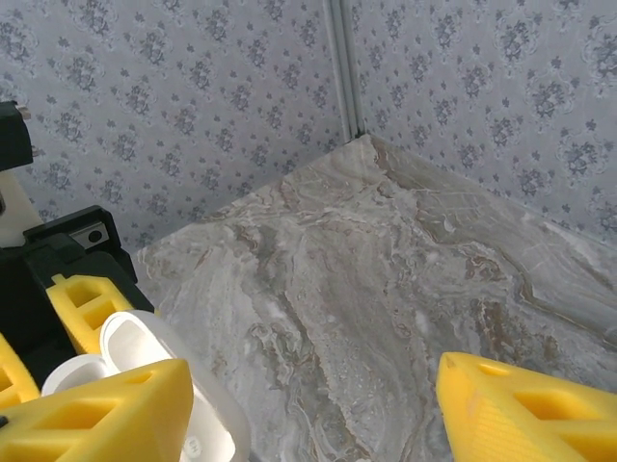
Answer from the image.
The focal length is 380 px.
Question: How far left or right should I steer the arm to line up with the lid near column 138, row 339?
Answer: left: 5.4 centimetres

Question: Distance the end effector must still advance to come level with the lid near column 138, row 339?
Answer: 2.0 centimetres

